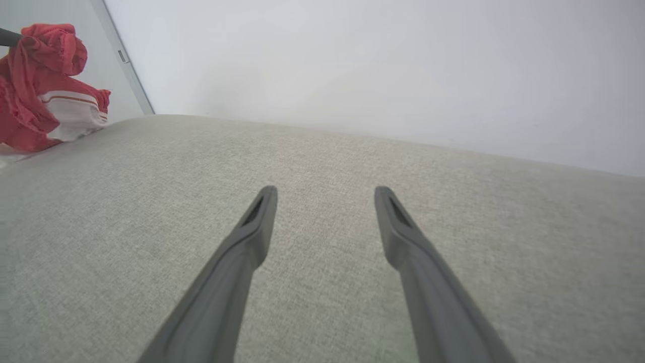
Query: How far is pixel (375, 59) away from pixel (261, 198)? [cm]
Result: 41 cm
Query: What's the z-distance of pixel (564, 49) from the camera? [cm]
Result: 31 cm
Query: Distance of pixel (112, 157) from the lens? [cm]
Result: 32 cm
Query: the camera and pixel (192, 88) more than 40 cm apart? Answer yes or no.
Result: yes
